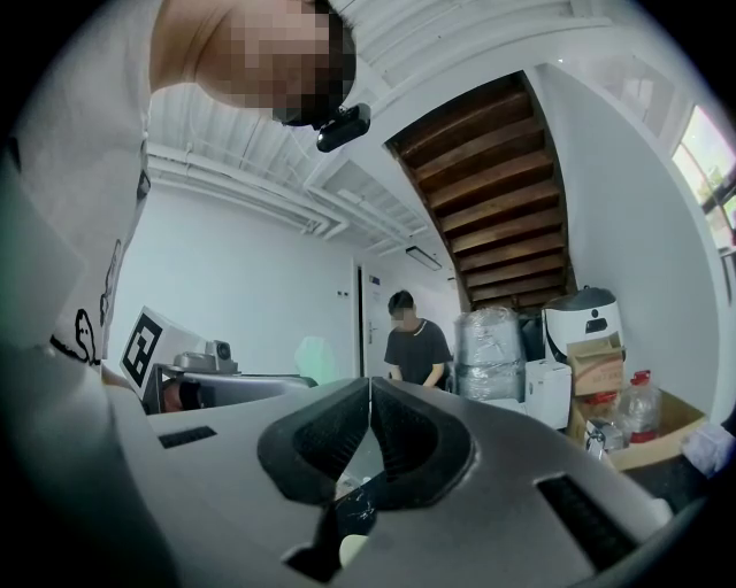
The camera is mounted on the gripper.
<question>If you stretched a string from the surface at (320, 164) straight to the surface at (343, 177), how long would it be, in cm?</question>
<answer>55.7 centimetres</answer>
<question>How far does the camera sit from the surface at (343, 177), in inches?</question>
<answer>68.0 inches</answer>
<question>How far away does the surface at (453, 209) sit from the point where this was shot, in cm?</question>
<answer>153.9 centimetres</answer>
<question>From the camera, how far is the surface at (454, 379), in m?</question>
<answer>1.188 metres</answer>
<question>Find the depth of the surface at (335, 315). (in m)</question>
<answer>2.283 metres</answer>
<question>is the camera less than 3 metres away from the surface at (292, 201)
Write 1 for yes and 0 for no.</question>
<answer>1</answer>
